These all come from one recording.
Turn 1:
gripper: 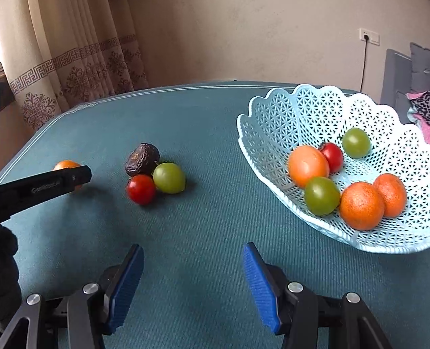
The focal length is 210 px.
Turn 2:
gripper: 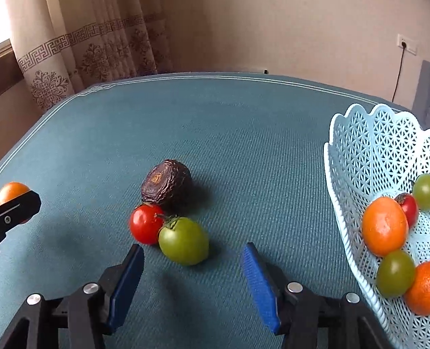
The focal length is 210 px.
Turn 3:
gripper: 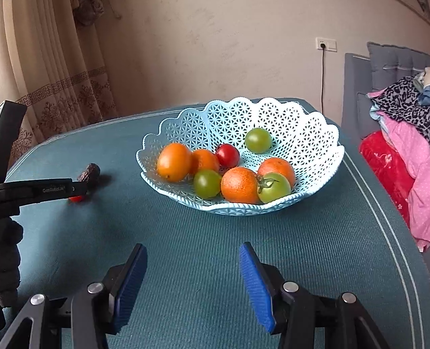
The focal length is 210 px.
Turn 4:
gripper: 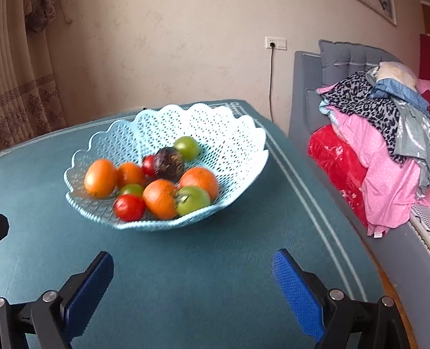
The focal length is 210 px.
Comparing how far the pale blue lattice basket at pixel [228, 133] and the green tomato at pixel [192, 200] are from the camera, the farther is the pale blue lattice basket.
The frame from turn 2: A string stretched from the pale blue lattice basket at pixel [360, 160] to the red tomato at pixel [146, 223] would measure 0.175 m.
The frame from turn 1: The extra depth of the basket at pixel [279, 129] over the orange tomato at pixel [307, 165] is 0.055 m.
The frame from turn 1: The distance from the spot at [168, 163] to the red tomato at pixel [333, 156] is 0.155 m.
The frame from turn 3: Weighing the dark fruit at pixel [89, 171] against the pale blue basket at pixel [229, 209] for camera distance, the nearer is the pale blue basket.
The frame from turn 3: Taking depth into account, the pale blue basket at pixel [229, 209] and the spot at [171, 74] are 1.352 m apart.
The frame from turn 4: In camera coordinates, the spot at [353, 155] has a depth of 1.042 m.
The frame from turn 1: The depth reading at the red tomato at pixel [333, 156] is 0.172 m.
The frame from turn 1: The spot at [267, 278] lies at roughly 0.080 m from the camera.
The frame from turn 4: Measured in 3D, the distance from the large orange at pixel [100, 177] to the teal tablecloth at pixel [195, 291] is 0.136 m.
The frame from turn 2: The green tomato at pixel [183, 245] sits 0.108 m from the camera.
